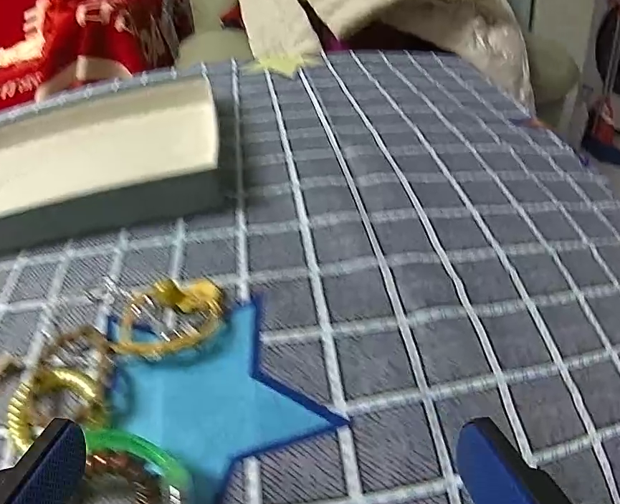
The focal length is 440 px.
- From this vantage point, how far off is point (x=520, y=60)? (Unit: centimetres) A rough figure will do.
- 79 cm.
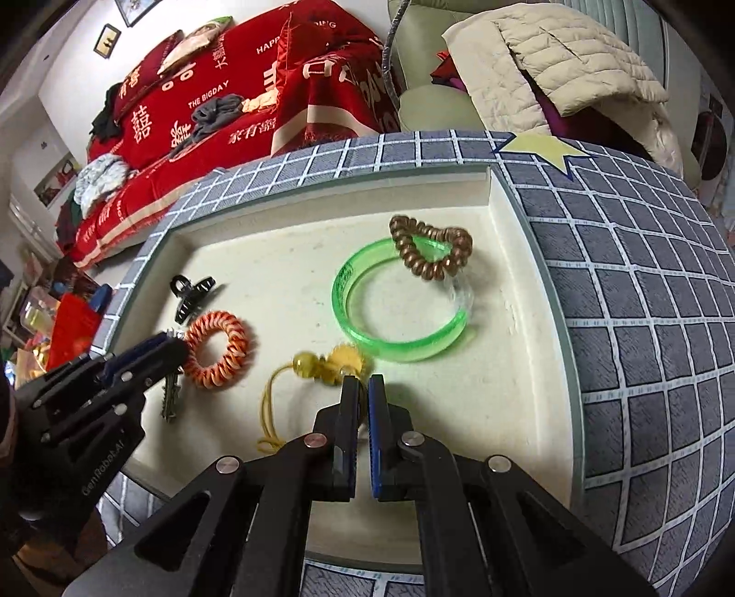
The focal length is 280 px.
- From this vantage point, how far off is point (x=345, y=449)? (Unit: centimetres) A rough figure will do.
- 8 cm.
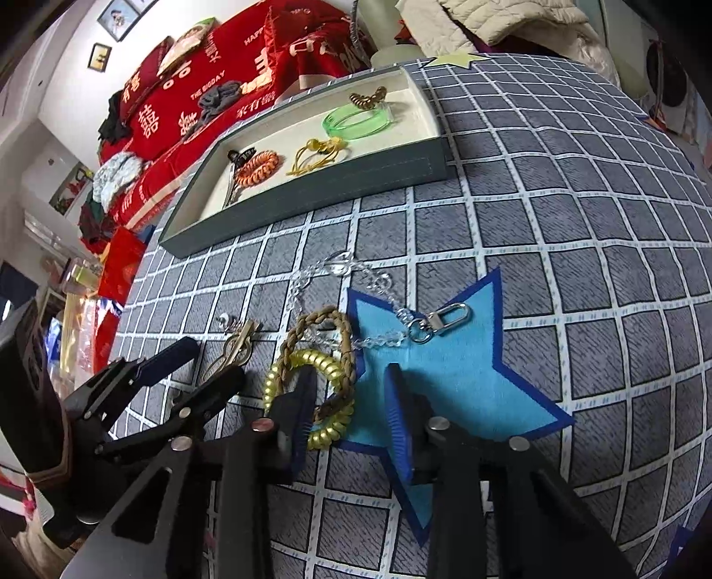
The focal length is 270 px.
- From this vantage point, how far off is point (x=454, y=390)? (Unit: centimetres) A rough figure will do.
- 11 cm.
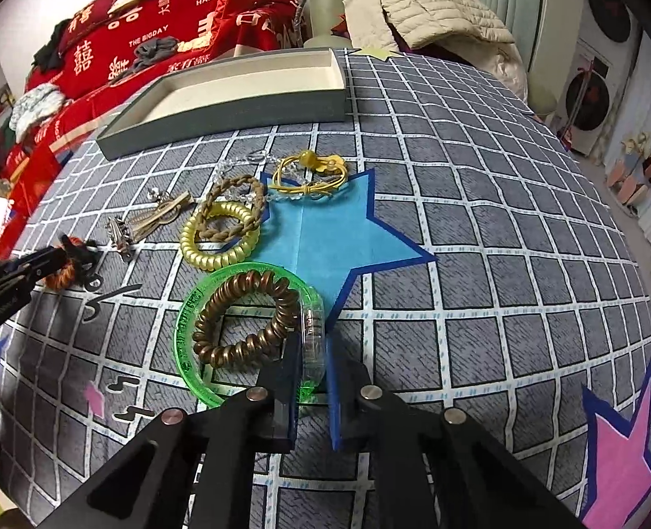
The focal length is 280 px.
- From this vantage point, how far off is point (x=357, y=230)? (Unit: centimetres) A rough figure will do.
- 17 cm.
